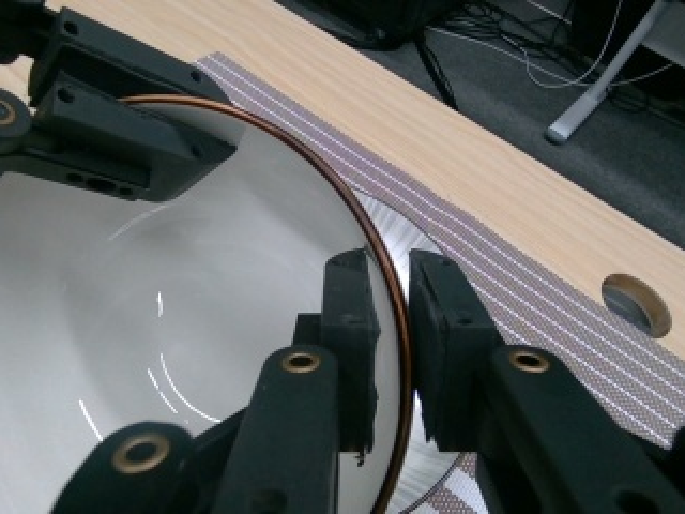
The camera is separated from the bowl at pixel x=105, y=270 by 0.134m.
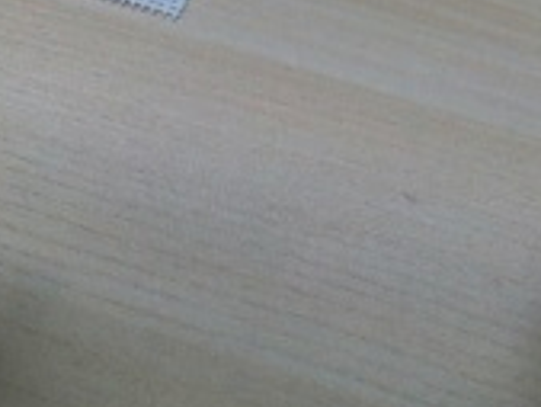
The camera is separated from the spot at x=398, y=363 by 0.098m.
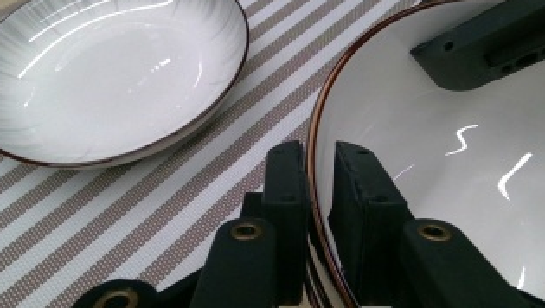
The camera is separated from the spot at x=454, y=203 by 0.139m.
